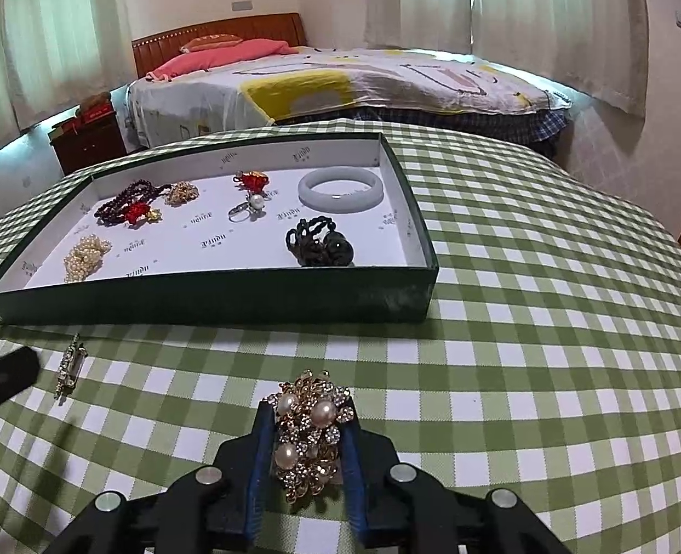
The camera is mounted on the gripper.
Find the distance between the spot at [536, 171] and the camera.
A. 694 millimeters B. 492 millimeters C. 349 millimeters
=> C.
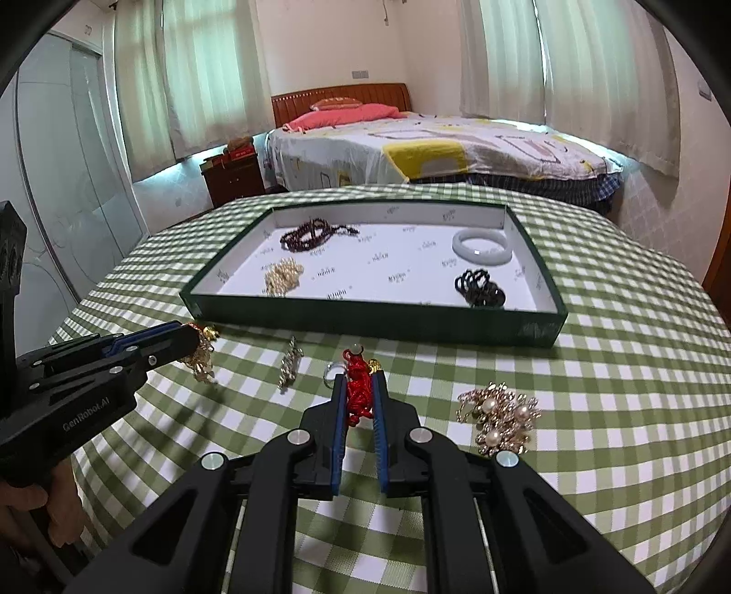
Find the distance between the spot at [299, 265] and the camera.
A. 132 millimeters B. 289 millimeters
=> B.
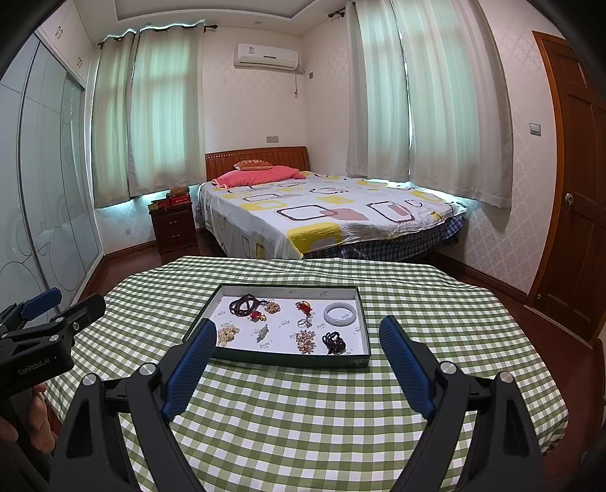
Find the distance between the spot at [277, 97] and the camera.
A. 6520 millimeters B. 2461 millimeters C. 4005 millimeters D. 1512 millimeters
=> B.
